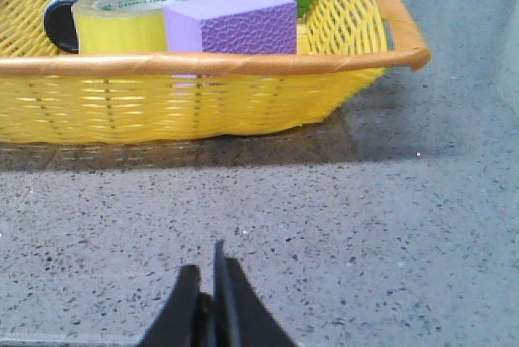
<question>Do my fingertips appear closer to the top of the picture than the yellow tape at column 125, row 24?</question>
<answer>no</answer>
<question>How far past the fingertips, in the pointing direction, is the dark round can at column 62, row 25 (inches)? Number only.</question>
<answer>13</answer>
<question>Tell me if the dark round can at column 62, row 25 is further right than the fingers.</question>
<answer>no</answer>
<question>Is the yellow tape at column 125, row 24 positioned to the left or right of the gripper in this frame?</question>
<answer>left</answer>
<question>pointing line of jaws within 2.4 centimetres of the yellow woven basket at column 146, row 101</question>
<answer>no</answer>
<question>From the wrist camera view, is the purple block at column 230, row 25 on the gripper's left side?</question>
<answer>no</answer>
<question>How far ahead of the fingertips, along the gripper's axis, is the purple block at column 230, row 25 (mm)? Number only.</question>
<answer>176</answer>
